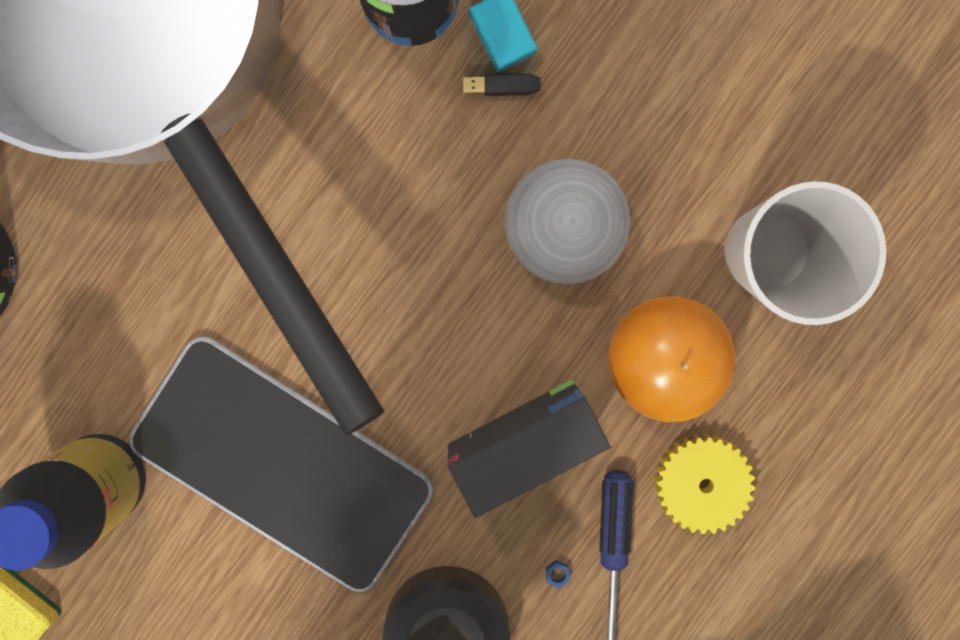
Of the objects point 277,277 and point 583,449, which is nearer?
point 277,277

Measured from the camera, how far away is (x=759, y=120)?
70.2 centimetres

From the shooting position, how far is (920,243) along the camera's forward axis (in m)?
0.709

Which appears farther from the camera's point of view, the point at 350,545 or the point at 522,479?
the point at 350,545

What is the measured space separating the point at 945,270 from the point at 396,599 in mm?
360

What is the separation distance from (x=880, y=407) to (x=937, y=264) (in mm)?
87

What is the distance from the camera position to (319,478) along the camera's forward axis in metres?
0.703

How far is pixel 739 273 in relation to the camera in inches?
25.58

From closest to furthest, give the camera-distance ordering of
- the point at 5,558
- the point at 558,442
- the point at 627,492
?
the point at 5,558
the point at 558,442
the point at 627,492

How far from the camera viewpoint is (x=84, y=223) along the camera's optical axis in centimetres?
69.8

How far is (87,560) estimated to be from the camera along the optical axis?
0.711 m

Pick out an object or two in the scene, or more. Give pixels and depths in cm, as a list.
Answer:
- screwdriver (615,533): 70.0 cm
- phone (280,464): 70.1 cm

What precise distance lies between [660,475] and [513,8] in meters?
0.272

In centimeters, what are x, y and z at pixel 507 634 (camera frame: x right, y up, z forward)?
(1.5, -17.2, 68.6)

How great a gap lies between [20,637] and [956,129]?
23.29 inches

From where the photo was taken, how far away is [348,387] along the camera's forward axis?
585 mm

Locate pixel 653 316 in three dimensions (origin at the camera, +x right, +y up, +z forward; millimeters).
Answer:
(91, 2, 658)

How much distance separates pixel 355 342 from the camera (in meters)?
0.706
